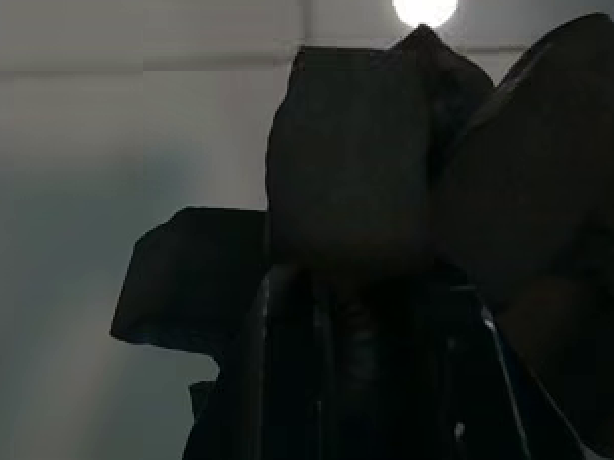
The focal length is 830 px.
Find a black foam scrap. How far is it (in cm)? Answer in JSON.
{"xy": [346, 172], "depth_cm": 10.6}
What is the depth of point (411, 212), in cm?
10.5
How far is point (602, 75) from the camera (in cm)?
12.9
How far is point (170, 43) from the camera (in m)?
0.622
